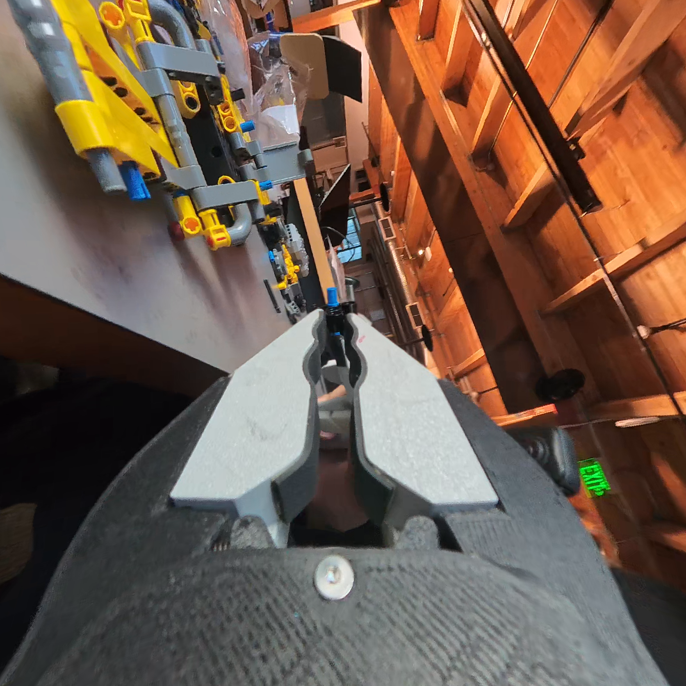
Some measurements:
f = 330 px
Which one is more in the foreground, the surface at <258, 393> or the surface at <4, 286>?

The surface at <4, 286>.

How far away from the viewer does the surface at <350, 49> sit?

1687 mm.

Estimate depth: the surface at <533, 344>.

4045 mm.

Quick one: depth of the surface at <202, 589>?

48 mm.

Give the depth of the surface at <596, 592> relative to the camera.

52 mm.

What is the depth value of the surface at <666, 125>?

2538 mm.

